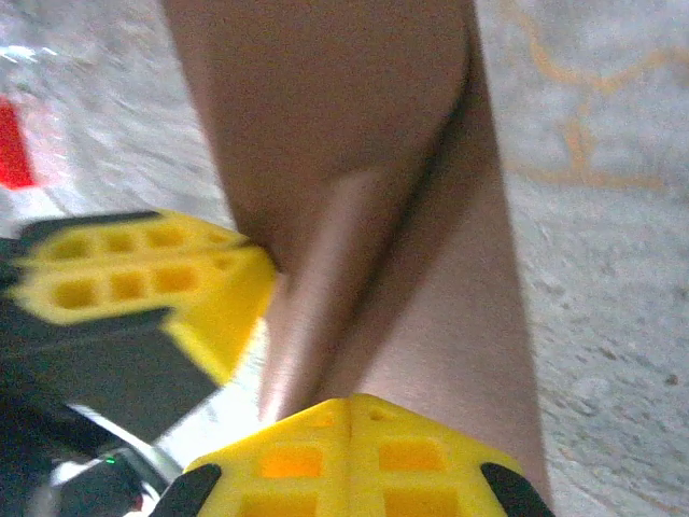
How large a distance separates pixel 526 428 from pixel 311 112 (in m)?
0.088

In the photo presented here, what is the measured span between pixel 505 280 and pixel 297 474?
0.053 m

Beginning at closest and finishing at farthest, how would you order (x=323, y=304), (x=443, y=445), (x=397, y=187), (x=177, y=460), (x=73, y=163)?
1. (x=443, y=445)
2. (x=397, y=187)
3. (x=323, y=304)
4. (x=73, y=163)
5. (x=177, y=460)

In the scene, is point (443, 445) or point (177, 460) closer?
point (443, 445)

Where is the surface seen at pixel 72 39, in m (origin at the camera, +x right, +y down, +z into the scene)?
(-0.128, -0.103, 0.195)

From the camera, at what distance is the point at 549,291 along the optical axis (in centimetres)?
7.8

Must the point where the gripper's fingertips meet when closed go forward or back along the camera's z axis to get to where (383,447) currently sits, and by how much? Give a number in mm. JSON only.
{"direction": "back", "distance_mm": 23}

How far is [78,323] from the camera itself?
0.322ft

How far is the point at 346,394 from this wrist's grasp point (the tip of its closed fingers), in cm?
4.0

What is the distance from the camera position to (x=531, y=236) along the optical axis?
77mm

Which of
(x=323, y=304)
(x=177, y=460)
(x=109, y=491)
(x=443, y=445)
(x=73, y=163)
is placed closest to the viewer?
(x=443, y=445)

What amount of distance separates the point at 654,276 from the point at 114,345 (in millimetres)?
110

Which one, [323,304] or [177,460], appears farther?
[177,460]

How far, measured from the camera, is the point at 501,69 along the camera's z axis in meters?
0.071

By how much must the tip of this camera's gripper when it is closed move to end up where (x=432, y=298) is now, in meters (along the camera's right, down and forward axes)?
(0.019, -0.026, 0.004)

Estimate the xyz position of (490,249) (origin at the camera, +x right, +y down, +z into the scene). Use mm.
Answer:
(29, -2, 84)

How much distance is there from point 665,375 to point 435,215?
0.049 metres

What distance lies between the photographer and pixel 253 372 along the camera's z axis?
0.174 metres

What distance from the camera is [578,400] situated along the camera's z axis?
81 mm

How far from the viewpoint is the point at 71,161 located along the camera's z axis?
256 mm

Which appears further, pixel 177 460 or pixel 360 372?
pixel 177 460

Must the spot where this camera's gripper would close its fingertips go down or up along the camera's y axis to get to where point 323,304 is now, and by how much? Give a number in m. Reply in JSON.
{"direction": "up", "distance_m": 0.023}

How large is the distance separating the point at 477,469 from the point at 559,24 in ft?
0.224

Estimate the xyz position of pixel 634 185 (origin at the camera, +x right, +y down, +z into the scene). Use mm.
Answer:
(44, -11, 64)

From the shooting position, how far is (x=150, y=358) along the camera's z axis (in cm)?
10.6

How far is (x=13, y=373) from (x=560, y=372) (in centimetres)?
11.8

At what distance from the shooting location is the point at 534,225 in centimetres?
7.6
